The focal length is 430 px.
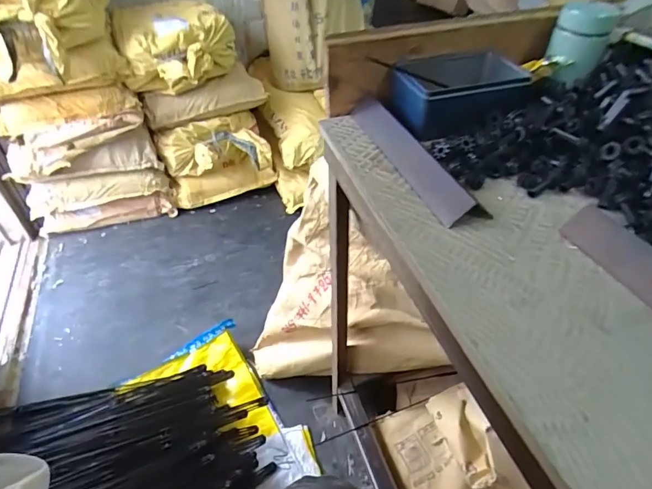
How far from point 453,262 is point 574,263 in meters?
0.10

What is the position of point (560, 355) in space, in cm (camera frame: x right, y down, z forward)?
(16.5, 7.8, 30.8)

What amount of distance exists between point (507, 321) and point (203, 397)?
36.48 inches

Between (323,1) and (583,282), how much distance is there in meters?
1.52

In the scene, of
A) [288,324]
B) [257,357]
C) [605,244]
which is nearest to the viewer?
[605,244]

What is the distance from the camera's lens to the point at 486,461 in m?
0.85

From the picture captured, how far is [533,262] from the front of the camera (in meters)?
0.38

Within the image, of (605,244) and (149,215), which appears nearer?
(605,244)

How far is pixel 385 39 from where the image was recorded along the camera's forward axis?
0.53 metres

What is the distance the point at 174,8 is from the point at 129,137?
0.55 metres

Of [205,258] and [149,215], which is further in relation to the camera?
[149,215]

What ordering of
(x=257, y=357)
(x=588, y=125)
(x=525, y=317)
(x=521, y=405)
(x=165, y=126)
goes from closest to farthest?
(x=521, y=405)
(x=525, y=317)
(x=588, y=125)
(x=257, y=357)
(x=165, y=126)

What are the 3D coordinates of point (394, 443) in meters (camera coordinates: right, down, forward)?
(0.150, 0.435, 0.952)

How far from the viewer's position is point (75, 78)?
1.43m

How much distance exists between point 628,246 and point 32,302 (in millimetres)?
1671

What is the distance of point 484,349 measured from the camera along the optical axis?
1.024 feet

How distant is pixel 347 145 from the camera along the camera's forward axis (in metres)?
0.52

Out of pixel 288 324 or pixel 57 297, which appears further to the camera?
pixel 57 297

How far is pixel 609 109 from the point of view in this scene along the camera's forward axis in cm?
47.4

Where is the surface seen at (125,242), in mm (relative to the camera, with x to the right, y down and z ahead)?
(-805, -7, 1734)

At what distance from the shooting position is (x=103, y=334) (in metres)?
1.35

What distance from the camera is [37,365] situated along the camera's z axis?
127.6 centimetres

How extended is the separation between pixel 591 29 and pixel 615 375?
0.45 m
